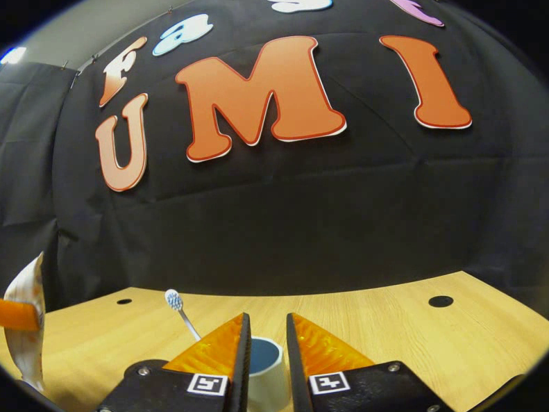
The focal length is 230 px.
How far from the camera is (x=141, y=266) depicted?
0.620 meters

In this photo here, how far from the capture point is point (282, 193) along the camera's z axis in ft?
1.526

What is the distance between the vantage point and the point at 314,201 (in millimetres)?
451

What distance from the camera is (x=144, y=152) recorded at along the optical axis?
535 millimetres

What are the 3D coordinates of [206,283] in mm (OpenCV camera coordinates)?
(-185, 238, 555)

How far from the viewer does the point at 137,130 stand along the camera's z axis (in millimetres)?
529

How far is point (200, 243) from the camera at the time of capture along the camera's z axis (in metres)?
0.540

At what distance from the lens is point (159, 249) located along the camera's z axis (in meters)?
0.576

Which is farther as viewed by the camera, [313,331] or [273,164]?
[273,164]

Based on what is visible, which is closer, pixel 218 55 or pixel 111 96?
pixel 218 55

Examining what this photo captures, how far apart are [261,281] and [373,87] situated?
1.856 ft

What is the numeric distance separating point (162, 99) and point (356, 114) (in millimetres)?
502

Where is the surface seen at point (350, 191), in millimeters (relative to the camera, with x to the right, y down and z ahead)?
(153, -35, 429)

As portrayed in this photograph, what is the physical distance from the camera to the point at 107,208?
625 mm

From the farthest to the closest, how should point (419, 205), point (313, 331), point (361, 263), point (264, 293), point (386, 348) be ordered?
1. point (264, 293)
2. point (361, 263)
3. point (419, 205)
4. point (386, 348)
5. point (313, 331)

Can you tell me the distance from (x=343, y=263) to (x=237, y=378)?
0.428 meters

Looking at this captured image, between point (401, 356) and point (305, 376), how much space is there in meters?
0.240

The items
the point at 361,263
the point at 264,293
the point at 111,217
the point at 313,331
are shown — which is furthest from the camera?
the point at 111,217

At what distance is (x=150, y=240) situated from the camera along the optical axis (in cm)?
58.2

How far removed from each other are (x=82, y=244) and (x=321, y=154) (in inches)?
35.12

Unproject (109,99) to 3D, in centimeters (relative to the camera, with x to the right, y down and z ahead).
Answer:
(-59.6, -46.5, 55.7)

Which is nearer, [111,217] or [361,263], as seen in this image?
[361,263]

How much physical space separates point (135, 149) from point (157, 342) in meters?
0.570
